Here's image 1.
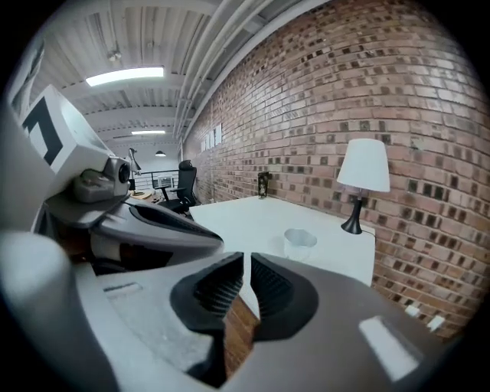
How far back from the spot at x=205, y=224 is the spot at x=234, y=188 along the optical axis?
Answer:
93.7 cm.
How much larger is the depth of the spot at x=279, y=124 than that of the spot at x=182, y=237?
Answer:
68.1 cm.
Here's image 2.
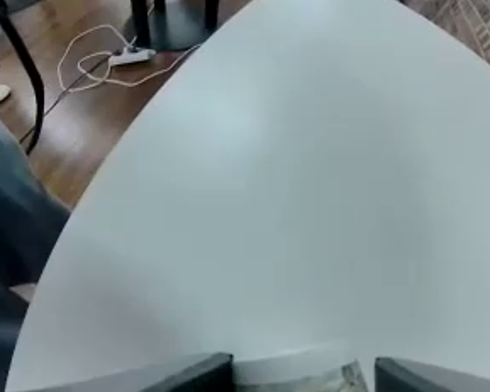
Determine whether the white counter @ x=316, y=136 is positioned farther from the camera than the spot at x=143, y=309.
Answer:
Yes.
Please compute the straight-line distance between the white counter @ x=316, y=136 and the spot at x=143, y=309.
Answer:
16.5 cm.
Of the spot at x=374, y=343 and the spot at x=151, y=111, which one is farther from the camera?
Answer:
The spot at x=151, y=111.
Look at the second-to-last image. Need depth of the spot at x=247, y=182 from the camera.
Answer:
118.0 cm.
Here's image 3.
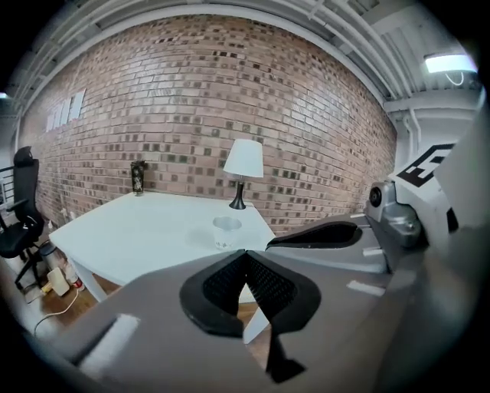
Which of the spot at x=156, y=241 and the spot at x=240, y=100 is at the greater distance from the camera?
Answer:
The spot at x=240, y=100.
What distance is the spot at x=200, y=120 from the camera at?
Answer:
60.6 cm.
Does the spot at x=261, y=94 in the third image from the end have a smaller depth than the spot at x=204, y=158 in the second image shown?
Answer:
No.
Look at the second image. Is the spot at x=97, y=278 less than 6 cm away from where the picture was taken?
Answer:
No.
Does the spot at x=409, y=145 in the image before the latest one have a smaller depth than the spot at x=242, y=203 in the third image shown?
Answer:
Yes.
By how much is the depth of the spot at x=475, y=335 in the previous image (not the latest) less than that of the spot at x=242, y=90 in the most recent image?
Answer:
46.7 cm.
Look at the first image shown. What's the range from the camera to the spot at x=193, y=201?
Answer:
175.3 cm.
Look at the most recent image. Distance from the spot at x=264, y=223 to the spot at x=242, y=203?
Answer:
19.7 cm.
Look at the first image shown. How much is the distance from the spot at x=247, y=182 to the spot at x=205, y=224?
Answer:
77.5 cm.
